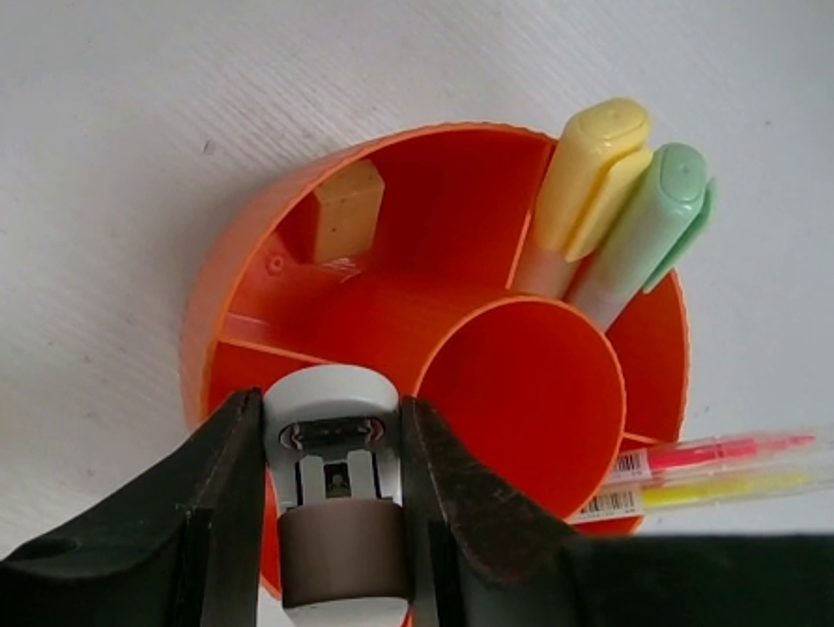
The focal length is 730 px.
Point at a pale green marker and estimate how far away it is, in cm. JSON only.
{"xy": [668, 212], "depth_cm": 17.6}
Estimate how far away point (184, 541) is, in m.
0.076
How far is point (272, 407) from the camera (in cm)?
13.3
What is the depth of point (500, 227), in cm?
20.6
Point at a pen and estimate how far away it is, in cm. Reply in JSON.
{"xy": [597, 165], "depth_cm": 17.4}
